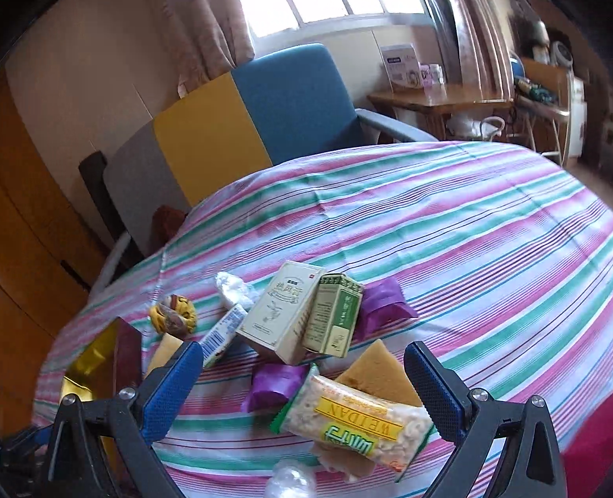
1. What's the distance between the spot at (493, 359) and the spot at (461, 390)? (in centimeters)
approx. 15.0 centimetres
2. Estimate the distance between the camera and the spot at (397, 184). (in centimeters)
approx. 38.2 centimetres
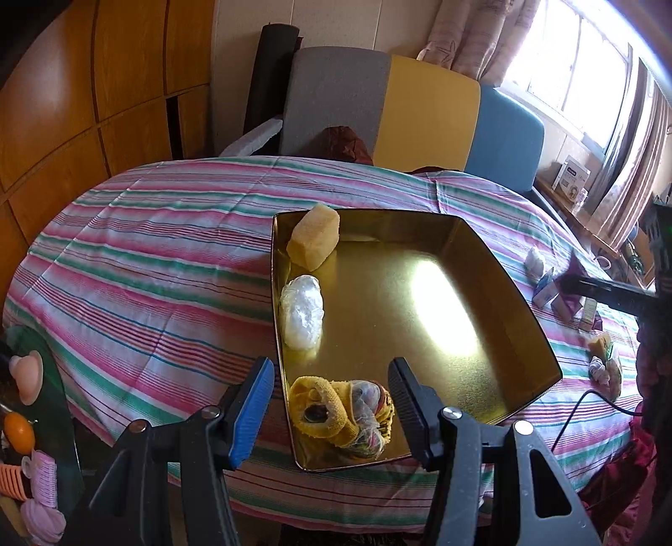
3. What's the distance between the spot at (491, 395) and the spot at (248, 101)? (in centimeters)
approx. 127.0 centimetres
4. Estimate the distance between the camera and the spot at (219, 240). (in centimeters)
approx. 33.1 centimetres
